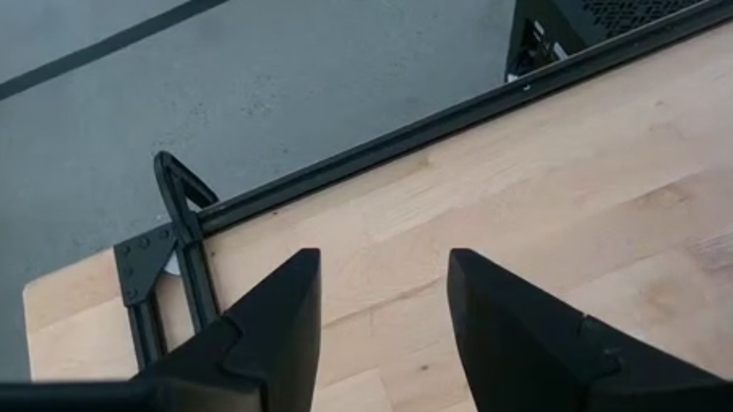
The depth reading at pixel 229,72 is 1.62 meters.
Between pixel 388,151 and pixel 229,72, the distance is 1.29 meters.
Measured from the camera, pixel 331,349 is 0.44 meters away.
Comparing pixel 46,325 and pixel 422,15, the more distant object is pixel 422,15.
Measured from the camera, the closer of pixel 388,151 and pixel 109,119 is pixel 388,151.
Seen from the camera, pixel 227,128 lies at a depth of 1.56 meters.
